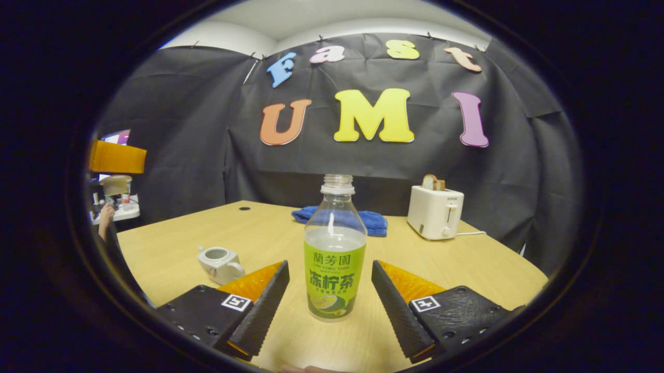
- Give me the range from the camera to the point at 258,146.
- ~885 mm
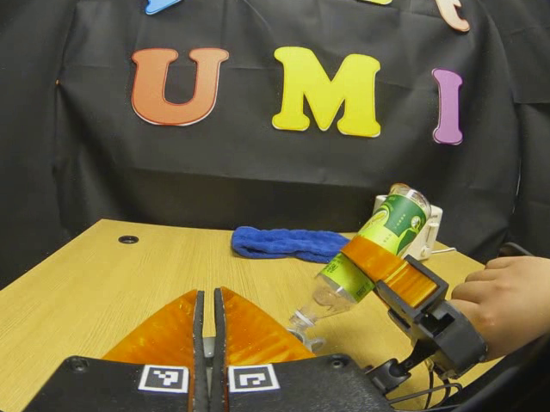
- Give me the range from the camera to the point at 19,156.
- ~518 mm
